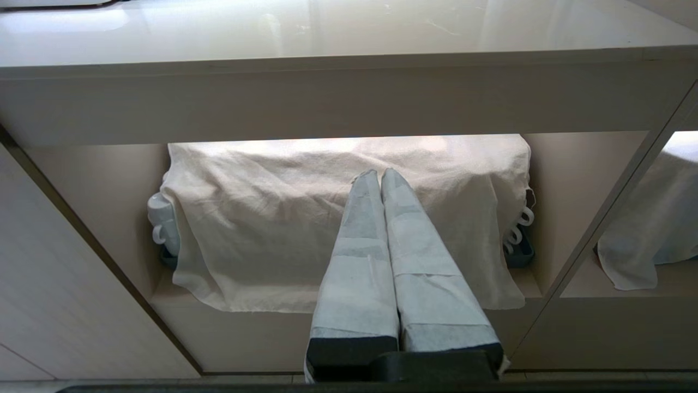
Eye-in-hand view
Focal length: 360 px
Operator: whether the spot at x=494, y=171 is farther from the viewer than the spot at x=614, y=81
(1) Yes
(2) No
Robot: (1) Yes
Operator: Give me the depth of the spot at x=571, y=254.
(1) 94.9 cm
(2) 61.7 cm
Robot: (2) 61.7 cm
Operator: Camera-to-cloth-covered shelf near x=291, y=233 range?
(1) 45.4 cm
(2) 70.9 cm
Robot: (2) 70.9 cm
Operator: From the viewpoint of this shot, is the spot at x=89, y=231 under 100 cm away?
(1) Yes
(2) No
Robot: (1) Yes
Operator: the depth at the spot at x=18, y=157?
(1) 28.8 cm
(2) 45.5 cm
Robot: (2) 45.5 cm
